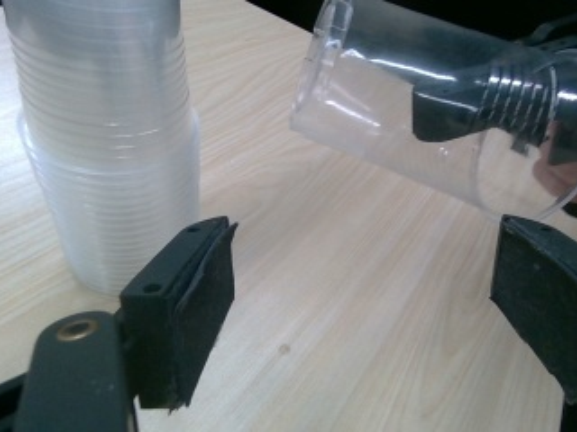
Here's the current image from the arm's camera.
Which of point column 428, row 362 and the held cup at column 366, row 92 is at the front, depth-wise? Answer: held cup at column 366, row 92
